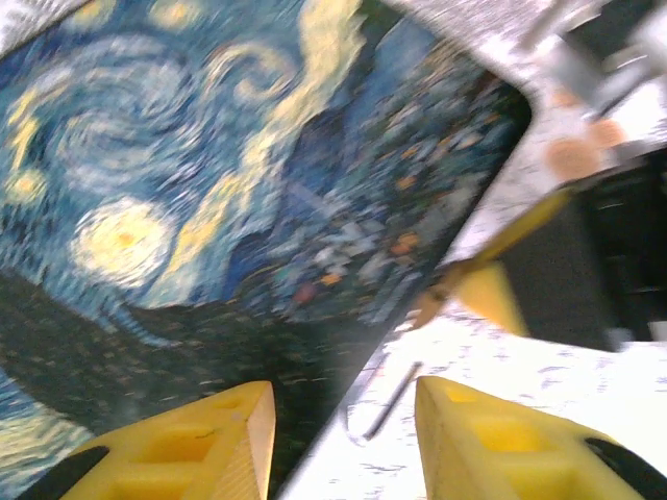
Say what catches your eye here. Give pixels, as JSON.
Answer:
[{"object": "box", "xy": [210, 177]}]

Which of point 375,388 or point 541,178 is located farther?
point 541,178

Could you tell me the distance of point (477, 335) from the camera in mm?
228

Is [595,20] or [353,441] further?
[353,441]

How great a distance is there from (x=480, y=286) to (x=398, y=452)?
3.86 inches

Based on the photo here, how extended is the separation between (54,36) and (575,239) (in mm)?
214

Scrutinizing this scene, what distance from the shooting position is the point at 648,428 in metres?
0.221

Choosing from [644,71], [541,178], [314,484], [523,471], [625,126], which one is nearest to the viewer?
[523,471]

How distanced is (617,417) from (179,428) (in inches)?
9.60

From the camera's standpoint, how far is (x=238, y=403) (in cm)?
8.0

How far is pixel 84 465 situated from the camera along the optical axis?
2.36 inches

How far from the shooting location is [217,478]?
0.185 feet

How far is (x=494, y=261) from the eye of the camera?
159mm

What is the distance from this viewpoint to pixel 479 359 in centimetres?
22.4

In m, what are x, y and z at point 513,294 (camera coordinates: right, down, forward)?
(0.069, 0.017, 0.160)

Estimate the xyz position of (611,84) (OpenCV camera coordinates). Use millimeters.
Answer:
(89, -54, 131)

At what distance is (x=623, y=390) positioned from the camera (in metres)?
0.227
